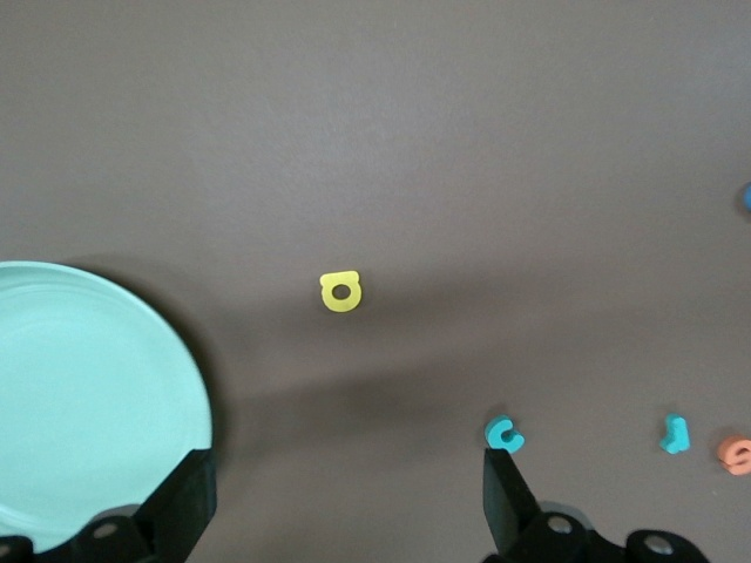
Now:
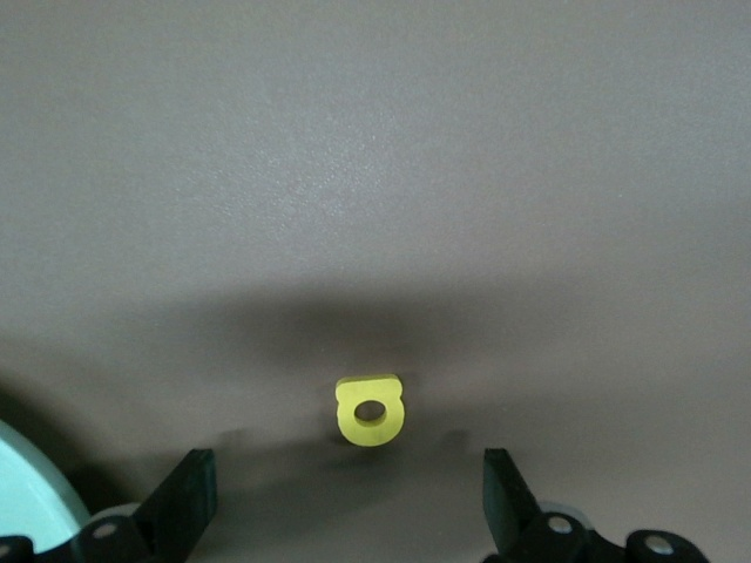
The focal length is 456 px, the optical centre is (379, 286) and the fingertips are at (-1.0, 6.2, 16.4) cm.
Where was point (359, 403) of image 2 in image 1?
[334, 286]
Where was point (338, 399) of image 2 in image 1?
[322, 284]
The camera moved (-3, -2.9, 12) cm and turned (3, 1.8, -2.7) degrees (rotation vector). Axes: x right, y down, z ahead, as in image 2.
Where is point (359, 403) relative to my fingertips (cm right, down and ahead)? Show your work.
Match in image 1: (334, 286)
Lens distortion: small
Corrected for the turn = (334, 286) rotated by (-3, -1.8, 2.7) degrees = (319, 307)
Shift in y = 307 - 403 = -96 px
Pixels from centre = 307 - 286 = 21 px
Depth = (focal length * move down - pixels from centre * move ahead) / shift = (456 * (-2.9) - 21 * 12) / (-96) = (-1322.4 - 252) / (-96) = -1574.4 / (-96) = 16.4 cm
Right of the camera = (x - centre x) * depth / focal length = (359 - 379) * 16.4 / 456 = -0.7 cm
Down from the camera = (y - centre y) * depth / focal length = (403 - 286) * 16.4 / 456 = 4.2 cm
Offset = (right, down, depth) - fingertips = (-0.7, 4.2, 16.4) - (-1.0, 6.2, 16.4) = (0.3, -2.0, 0.0) cm
Between the fingers? no
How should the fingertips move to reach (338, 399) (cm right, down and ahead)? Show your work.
Match in image 1: (322, 284)
Lens distortion: small
Corrected for the turn = (322, 284) rotated by (-3, -1.8, 2.7) degrees = (307, 305)
Shift in y = 305 - 399 = -94 px
Pixels from centre = 305 - 286 = 19 px
Depth = (focal length * move down - pixels from centre * move ahead) / shift = (456 * (-2.9) - 19 * 12) / (-94) = (-1322.4 - 228) / (-94) = -1550.4 / (-94) = 16.5 cm
Right of the camera = (x - centre x) * depth / focal length = (338 - 379) * 16.5 / 456 = -1.5 cm
Down from the camera = (y - centre y) * depth / focal length = (399 - 286) * 16.5 / 456 = 4.1 cm
Offset = (right, down, depth) - fingertips = (-1.5, 4.1, 16.5) - (-1.0, 6.2, 16.4) = (-0.5, -2.1, 0.1) cm
Between the fingers? no
